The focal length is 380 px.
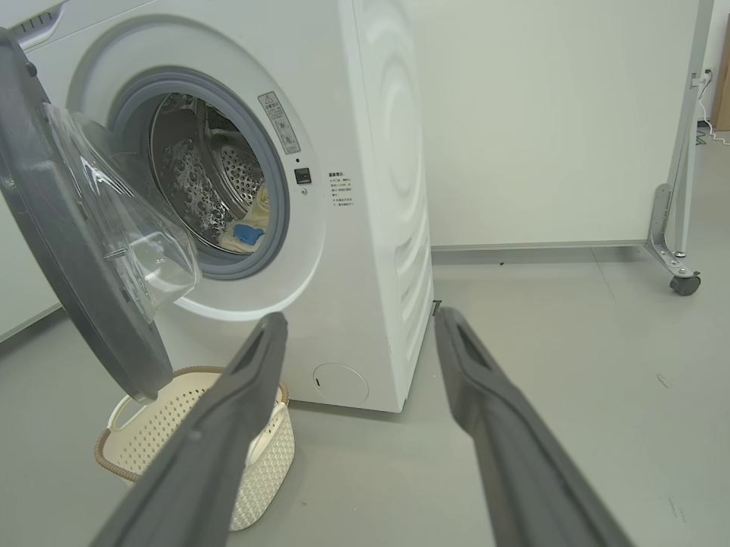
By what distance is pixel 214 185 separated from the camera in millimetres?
774

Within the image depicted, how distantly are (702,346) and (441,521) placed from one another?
2.084 feet

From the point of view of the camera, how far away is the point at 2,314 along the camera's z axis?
1080 mm

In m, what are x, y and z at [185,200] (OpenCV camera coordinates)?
(-0.349, -0.143, 0.720)

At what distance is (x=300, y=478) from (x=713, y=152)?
2.415 m

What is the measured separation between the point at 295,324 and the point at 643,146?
0.953 meters

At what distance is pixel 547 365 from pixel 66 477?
3.099 ft

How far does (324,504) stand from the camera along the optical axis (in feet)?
1.842

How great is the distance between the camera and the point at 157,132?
62.9cm

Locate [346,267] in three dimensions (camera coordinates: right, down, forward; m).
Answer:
(-0.028, -0.010, 0.538)

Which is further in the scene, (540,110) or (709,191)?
(709,191)

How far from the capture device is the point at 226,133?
0.793 m

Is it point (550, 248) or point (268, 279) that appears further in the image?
point (550, 248)

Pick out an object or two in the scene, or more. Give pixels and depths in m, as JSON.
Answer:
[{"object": "drum", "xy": [212, 178], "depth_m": 0.776}]

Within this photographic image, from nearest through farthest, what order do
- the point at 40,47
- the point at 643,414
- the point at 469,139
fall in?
the point at 40,47, the point at 643,414, the point at 469,139

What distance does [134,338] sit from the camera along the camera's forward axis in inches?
14.01

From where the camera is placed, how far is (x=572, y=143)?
3.120 feet

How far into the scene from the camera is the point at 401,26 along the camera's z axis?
0.583 metres
